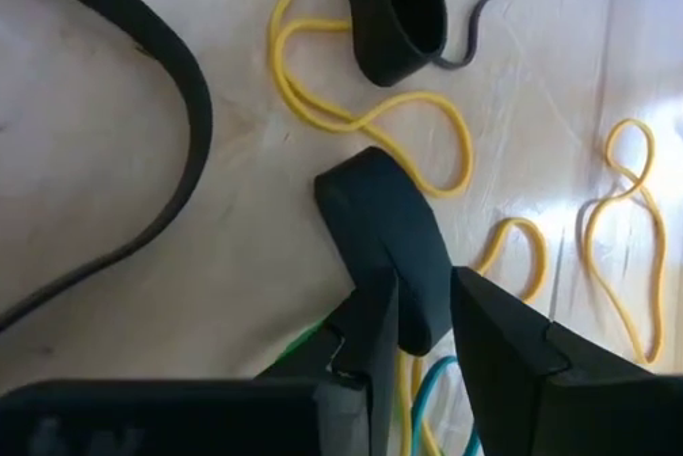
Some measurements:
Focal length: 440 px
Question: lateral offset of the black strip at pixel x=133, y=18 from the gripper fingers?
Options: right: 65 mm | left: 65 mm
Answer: left: 65 mm

